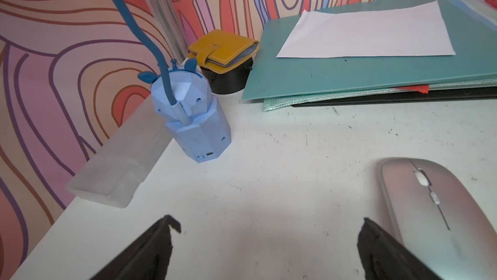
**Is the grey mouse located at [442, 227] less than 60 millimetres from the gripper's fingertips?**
no

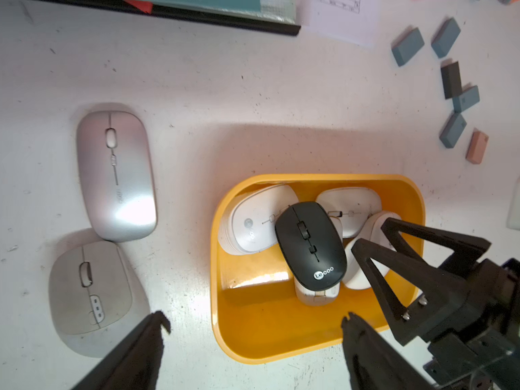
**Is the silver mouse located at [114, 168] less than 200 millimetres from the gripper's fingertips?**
yes

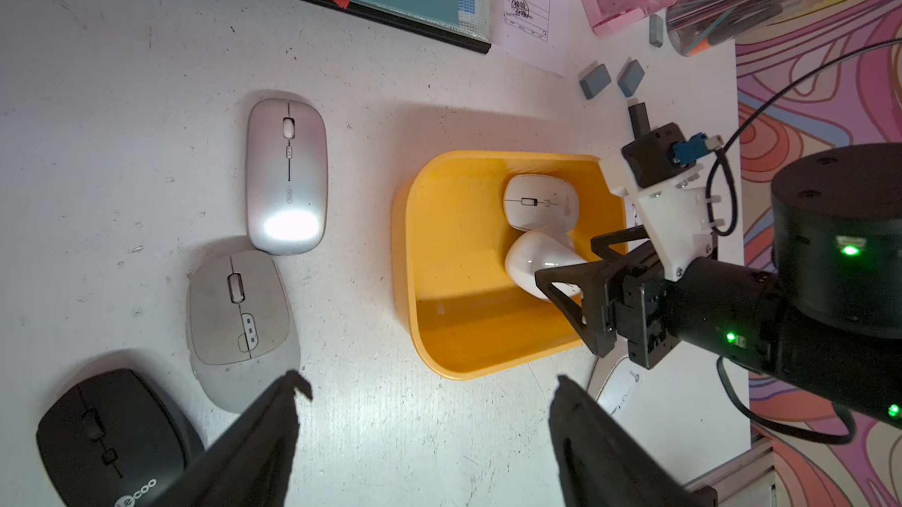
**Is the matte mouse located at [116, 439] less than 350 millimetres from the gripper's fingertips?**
yes

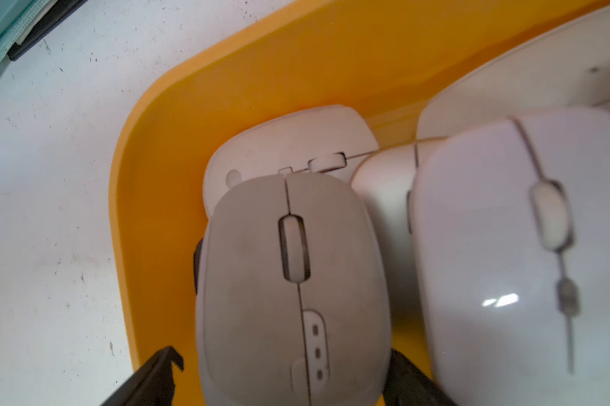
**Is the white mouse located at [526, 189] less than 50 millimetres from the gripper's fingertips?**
no

